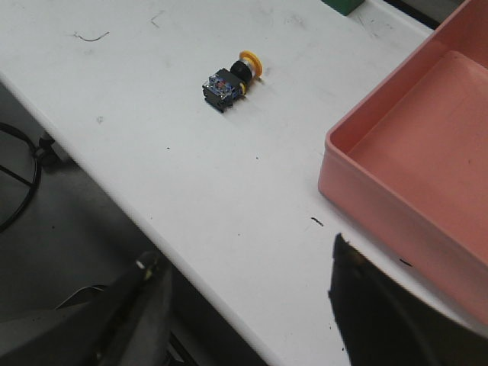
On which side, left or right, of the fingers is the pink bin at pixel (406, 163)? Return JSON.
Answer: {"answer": "right"}
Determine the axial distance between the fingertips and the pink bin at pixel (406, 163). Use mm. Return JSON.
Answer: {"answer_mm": 315}
